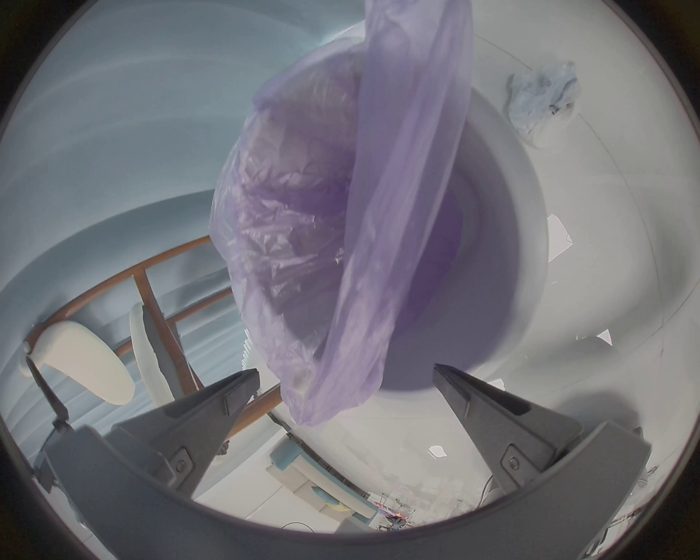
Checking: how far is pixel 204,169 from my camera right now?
I'd estimate 25.5 centimeters.
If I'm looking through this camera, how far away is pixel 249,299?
Maybe 17.9 centimeters.
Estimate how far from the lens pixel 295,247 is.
About 18.8 centimeters from the camera.
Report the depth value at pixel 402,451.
About 54.6 centimeters from the camera.
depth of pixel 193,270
Roughly 48.6 centimeters.
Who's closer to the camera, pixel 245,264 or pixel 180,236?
Closer: pixel 245,264
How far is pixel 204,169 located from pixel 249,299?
Looks like 27.7 centimeters.
